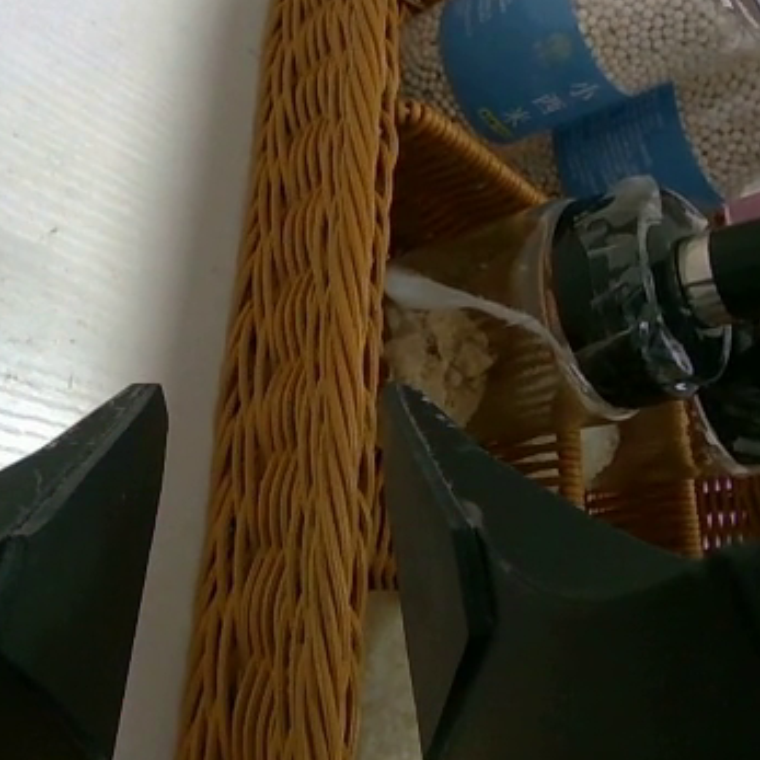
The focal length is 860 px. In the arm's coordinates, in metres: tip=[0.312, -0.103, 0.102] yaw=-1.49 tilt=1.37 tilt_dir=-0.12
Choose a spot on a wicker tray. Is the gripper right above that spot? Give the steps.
Wicker tray: pixel (296, 535)
Spot straight below the gripper: (26, 480)
Error right in the picture ≈ 0.049 m
Error up in the picture ≈ -0.013 m
Picture right, in the arm's axes = (cos(yaw), sin(yaw)) = (cos(-1.49), sin(-1.49)) = (0.081, -0.997)
Picture up, in the arm's axes = (-sin(yaw), cos(yaw)) = (0.997, 0.081)
Move = error right × picture right + error up × picture up = 0.049 × (0.081, -0.997) + (-0.013) × (0.997, 0.081) = (-0.009, -0.050) m
Target = tip + move = (0.312, -0.103) + (-0.009, -0.050) = (0.303, -0.153) m
Distance to move = √((-0.009)² + (-0.050)²) = 0.051 m
Lined up (within 0.02 m)? 0.051 ≥ 0.02, so no
